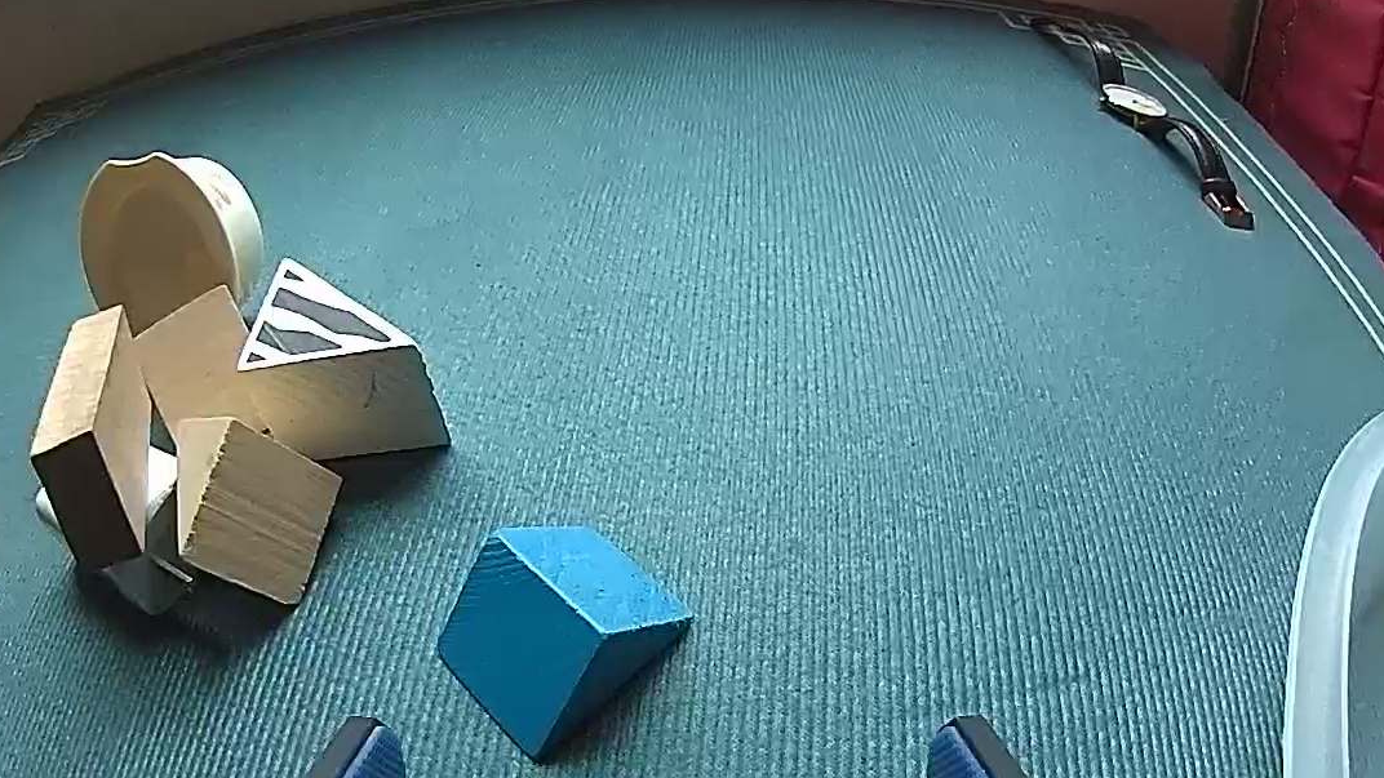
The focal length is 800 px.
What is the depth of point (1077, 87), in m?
0.286
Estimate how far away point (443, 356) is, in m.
0.189
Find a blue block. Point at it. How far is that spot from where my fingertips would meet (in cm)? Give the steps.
Where the fingertips would meet: pixel (677, 728), depth ≈ 12.9 cm
Blue block: pixel (554, 618), depth ≈ 12.4 cm
Ahead = object depth − fingertip depth = 12.4 − 12.9 = -0.5 cm
Right of the fingertips ≈ -1.9 cm
Down from the fingertips ≈ -1.9 cm
Distance = √(ahead² + right² + down²) = √((-0.5)² + (-1.9)² + (-1.9)²) = 2.7 cm
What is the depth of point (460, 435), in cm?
17.2
